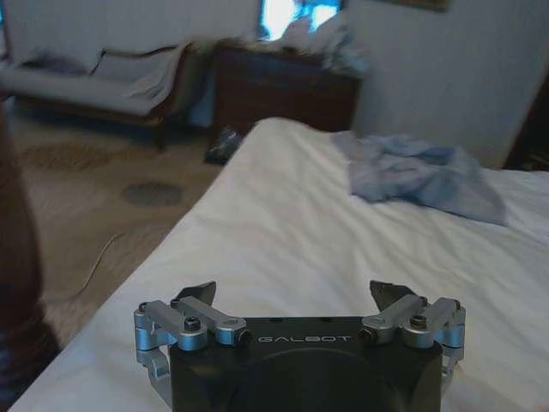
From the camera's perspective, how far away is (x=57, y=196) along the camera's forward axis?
183.7cm

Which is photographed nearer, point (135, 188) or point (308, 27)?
point (135, 188)

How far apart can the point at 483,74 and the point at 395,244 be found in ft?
10.139

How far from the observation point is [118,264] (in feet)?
4.601

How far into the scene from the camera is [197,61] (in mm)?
2601

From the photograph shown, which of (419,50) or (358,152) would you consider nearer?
(358,152)

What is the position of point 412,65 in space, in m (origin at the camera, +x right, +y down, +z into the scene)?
(1.195, -1.273, 2.964)

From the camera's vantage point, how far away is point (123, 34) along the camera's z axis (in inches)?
120.84

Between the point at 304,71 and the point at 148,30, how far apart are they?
1.536 meters

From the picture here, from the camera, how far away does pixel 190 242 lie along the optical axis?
1.672 ft

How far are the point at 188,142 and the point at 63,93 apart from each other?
101.5cm

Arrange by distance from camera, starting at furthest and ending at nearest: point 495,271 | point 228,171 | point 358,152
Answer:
point 358,152 → point 228,171 → point 495,271

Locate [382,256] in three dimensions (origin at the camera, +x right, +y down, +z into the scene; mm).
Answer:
(170, 74, 546)

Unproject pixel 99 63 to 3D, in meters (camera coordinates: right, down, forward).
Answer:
(-1.653, -1.370, 3.124)

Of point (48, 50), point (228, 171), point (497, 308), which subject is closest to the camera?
point (497, 308)

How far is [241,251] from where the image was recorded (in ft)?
1.628

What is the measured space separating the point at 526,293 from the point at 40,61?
3.741m

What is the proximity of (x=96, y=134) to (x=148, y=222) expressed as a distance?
1.583 metres

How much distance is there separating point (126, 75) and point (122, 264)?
238.5 cm

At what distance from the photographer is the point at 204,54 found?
8.354ft

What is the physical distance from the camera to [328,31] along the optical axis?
8.353 ft

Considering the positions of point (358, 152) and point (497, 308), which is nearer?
point (497, 308)

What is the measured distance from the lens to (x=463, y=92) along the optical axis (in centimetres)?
301.1
